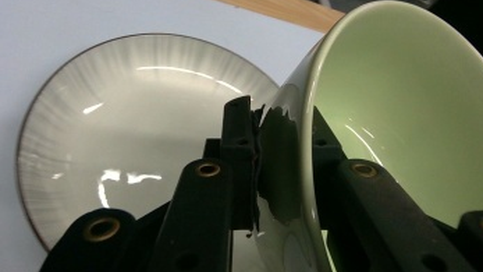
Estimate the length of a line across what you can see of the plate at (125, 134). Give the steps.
Actual size ≈ 16.1 cm
Edges: (29, 220), (206, 42)
Apparent size = √((206 - 29)² + (220 - 42)²) = 251 px
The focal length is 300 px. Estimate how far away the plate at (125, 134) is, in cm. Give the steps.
Distance from the camera = focal length · actual size / apparent size = 300 · 16.1 / 251 = 19.2 cm
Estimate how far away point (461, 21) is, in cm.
125.7
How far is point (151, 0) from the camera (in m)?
0.285
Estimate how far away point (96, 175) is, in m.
0.174
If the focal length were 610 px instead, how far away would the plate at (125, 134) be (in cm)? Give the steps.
Distance from the camera = focal length · actual size / apparent size = 610 · 16.1 / 251 = 39.1 cm
